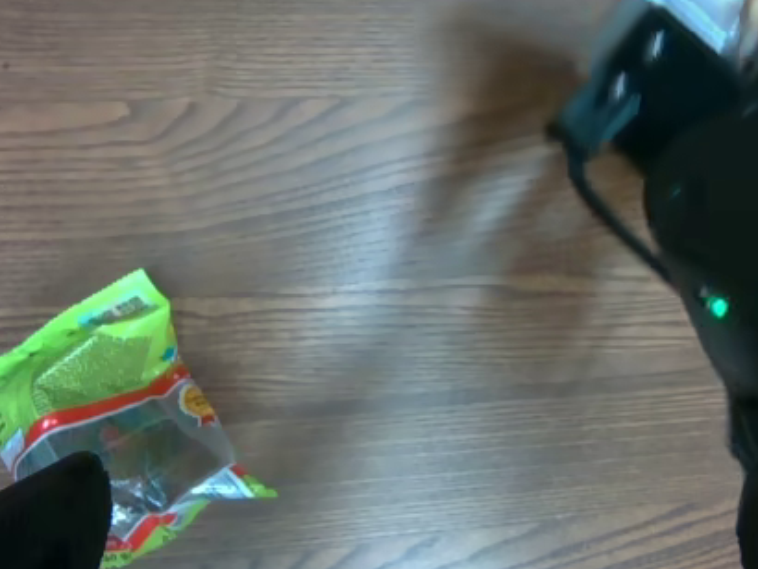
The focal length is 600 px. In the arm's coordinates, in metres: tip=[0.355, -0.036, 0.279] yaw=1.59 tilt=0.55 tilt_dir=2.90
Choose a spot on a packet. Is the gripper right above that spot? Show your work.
Packet: at (91, 388)
Spot straight below the gripper: (343, 360)
Error right in the image ≈ -0.132 m
Error up in the image ≈ -0.011 m
Image right, in the arm's axes = (cos(yaw), sin(yaw)) = (cos(1.59), sin(1.59)) = (-0.019, 1.000)
Image up, in the arm's axes = (-sin(yaw), cos(yaw)) = (-1.000, -0.019)
Move = error right · image right + error up · image up = -0.132 · (-0.019, 1.000) + (-0.011) · (-1.000, -0.019) = (0.014, -0.132) m
Goal = tip + move = (0.355, -0.036) + (0.014, -0.132) = (0.369, -0.168) m
Length of the move = √(0.014² + (-0.132)²) = 0.133 m
Lined up (within 0.02 m)? 0.133 ≥ 0.02, so no
